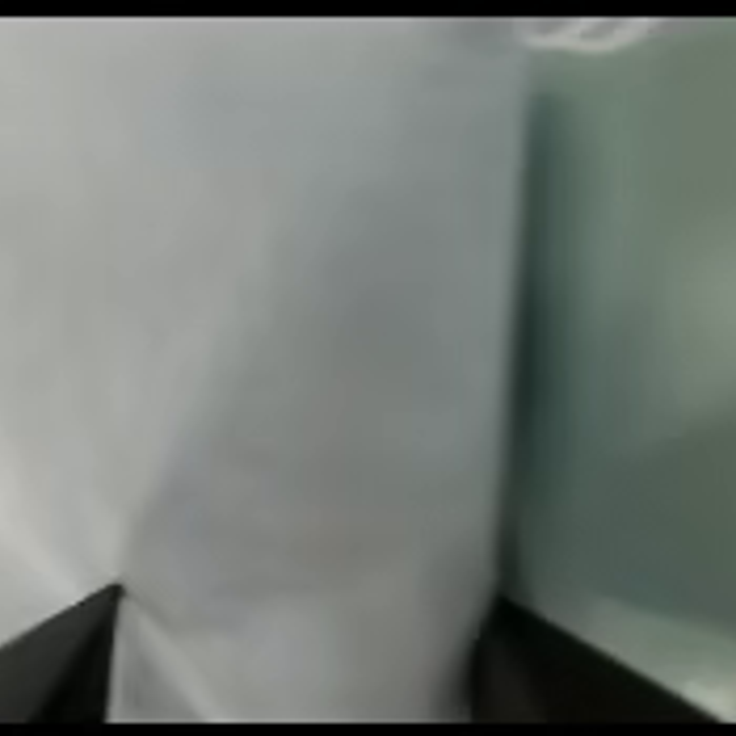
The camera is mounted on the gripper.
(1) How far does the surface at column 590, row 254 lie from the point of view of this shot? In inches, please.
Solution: Approximately 5.6 in
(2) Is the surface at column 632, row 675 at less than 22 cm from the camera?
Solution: Yes
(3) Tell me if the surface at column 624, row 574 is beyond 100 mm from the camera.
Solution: Yes
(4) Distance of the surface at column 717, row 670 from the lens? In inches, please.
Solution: Approximately 6.0 in
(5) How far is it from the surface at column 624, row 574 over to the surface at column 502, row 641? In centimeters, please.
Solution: Approximately 2.4 cm
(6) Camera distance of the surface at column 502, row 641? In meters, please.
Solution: Approximately 0.165 m
